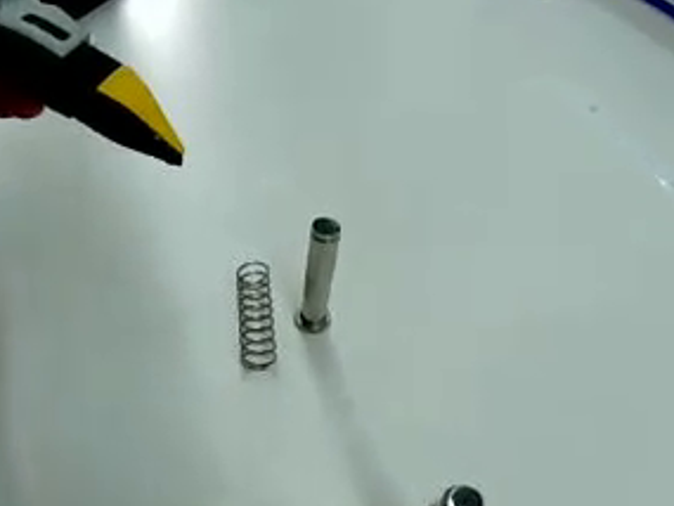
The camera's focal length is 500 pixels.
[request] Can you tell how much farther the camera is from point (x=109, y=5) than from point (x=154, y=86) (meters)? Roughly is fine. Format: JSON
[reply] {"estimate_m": 0.15}
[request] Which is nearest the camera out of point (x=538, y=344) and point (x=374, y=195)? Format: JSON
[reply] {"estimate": "point (x=538, y=344)"}
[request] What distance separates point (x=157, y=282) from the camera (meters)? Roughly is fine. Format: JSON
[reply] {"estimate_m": 0.23}
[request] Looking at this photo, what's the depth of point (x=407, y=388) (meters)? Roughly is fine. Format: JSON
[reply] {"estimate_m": 0.21}
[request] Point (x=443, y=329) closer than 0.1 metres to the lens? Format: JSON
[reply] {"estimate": false}
